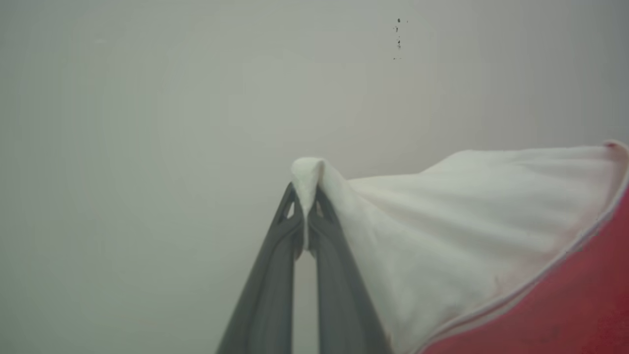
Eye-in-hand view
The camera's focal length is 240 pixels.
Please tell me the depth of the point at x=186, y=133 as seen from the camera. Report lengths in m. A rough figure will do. 0.42 m, roughly.
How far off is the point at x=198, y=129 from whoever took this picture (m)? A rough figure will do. Roughly 0.42 m from the viewpoint.
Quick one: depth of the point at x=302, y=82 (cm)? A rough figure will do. Close to 46 cm.
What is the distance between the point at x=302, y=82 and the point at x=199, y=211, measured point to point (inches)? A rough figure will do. approx 12 in
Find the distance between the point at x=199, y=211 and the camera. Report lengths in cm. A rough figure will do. Looks like 46 cm.
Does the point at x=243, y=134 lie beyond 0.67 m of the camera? no
